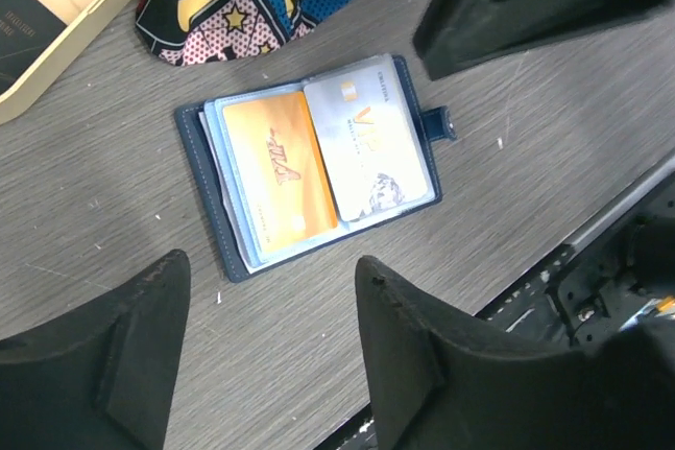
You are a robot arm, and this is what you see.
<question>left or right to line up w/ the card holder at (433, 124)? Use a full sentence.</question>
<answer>Horizontally, the card holder is offset from the gripper to the right.</answer>
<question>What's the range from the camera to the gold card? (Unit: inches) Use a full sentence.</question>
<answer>The distance between the camera and the gold card comes out to 10.3 inches.</answer>
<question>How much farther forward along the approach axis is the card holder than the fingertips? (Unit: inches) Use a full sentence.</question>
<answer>The approach depth from the fingertips to the card holder is about 6.1 inches.</answer>
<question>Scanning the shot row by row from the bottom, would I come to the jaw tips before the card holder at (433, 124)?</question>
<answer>Yes.</answer>
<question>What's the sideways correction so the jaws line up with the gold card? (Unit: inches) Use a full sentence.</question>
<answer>Lining my fingers up with the gold card takes a sideways move of 0.3 inches right.</answer>
